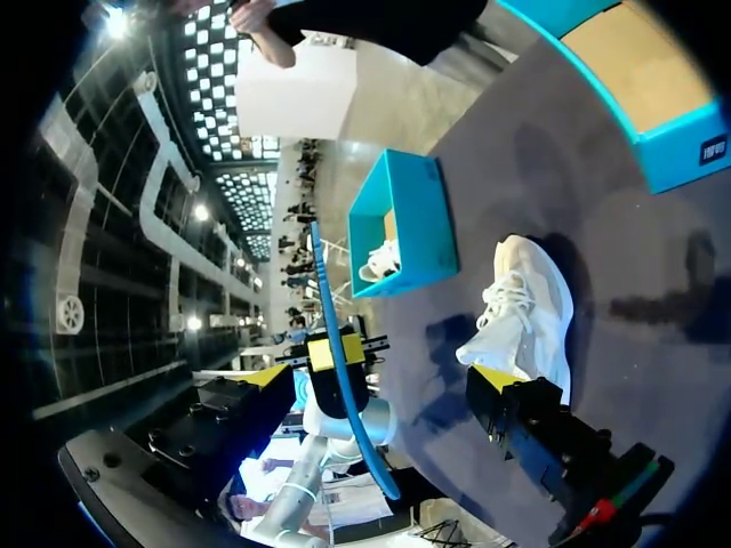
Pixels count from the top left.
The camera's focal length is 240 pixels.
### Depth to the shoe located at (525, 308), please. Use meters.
0.25 m

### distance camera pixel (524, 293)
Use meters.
0.26 m

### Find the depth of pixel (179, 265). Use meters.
4.60 m

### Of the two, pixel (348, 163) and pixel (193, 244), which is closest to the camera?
pixel (348, 163)

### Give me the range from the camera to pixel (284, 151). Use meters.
5.91 m

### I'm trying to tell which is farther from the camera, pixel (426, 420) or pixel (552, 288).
pixel (426, 420)

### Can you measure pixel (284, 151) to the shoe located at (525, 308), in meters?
7.47 m

